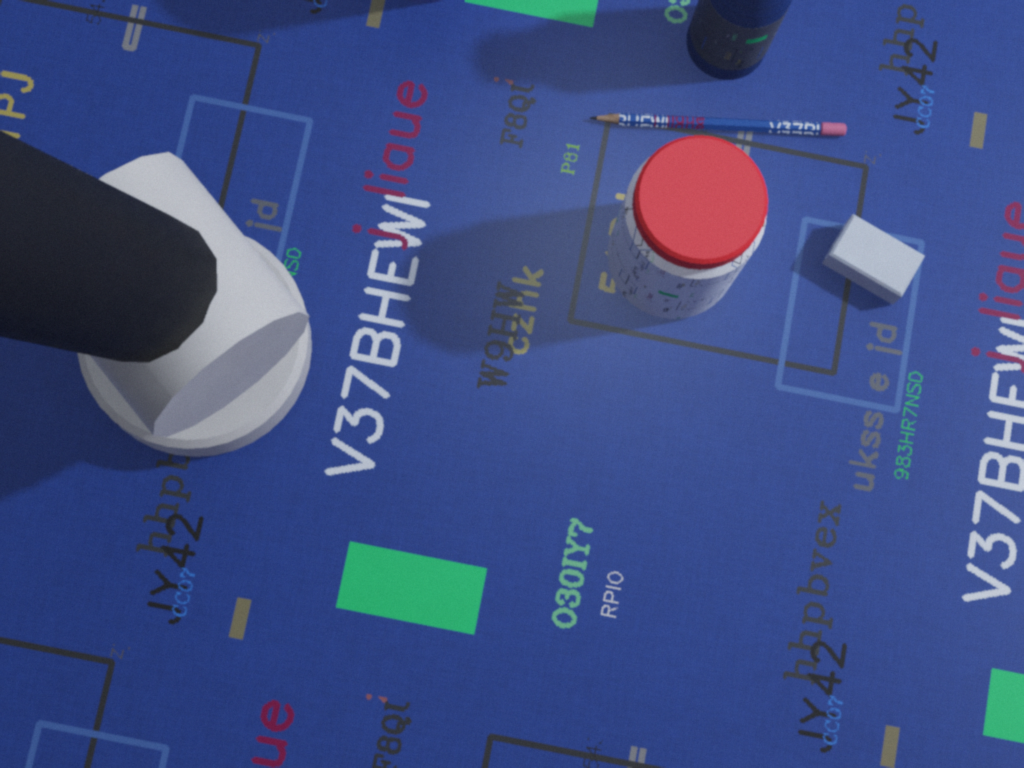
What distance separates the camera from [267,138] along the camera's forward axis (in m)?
0.939

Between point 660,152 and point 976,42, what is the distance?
0.830ft

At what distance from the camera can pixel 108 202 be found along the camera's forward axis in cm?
63.7

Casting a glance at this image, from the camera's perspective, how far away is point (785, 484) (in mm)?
914

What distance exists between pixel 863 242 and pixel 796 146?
0.072 m

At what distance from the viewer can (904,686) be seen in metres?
0.896

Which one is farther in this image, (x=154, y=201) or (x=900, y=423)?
(x=900, y=423)

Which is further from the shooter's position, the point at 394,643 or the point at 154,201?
the point at 394,643

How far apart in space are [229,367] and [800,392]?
324mm

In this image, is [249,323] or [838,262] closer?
[249,323]

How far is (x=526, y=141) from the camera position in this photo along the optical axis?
94.5cm

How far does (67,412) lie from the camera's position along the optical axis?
903mm

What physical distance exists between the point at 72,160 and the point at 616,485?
34.9 cm

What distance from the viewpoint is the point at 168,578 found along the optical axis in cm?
88.9

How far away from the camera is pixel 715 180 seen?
2.719 ft

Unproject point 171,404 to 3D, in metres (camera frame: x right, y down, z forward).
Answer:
(-0.154, 0.009, 0.763)

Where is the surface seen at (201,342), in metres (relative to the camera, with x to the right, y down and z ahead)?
(-0.139, -0.019, 0.751)
